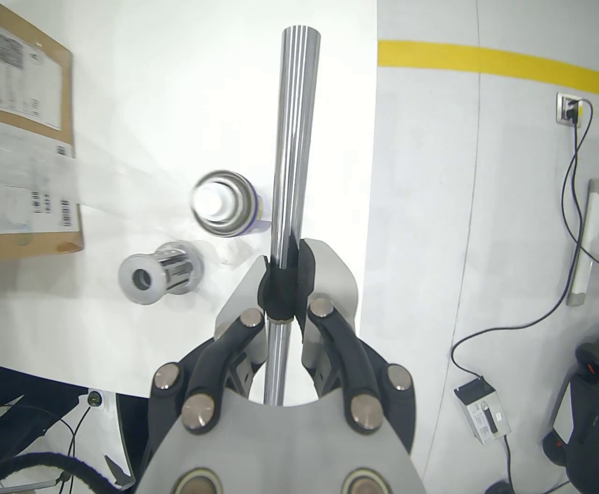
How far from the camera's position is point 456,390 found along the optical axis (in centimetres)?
80.6

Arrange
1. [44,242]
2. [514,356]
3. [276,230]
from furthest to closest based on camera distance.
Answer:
[514,356]
[44,242]
[276,230]

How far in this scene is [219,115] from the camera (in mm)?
231

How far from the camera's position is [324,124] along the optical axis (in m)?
0.22

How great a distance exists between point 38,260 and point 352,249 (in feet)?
1.29

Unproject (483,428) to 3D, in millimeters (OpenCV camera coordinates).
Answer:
(669, 621, 730)

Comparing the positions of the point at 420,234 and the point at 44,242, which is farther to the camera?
the point at 420,234

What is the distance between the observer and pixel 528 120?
729mm

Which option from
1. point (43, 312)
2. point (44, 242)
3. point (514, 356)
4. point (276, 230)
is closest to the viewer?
point (276, 230)

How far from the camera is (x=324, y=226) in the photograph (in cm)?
23.8

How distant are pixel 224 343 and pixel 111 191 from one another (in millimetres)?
275

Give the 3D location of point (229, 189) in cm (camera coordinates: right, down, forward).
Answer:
(-3.8, -3.5, 13.6)

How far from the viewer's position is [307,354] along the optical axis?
0.294 feet

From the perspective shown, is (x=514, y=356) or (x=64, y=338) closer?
(x=64, y=338)

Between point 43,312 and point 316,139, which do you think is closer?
point 316,139

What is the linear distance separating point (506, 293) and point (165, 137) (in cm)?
109.8

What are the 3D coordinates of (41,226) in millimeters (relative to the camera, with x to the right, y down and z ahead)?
(-259, -25, 220)

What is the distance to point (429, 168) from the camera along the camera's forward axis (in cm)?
77.5

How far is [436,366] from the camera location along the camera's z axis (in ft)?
2.67

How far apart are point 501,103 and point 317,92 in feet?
3.18

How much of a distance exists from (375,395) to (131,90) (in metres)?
0.34

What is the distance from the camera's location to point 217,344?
0.07 meters

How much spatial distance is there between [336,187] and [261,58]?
6.07 inches
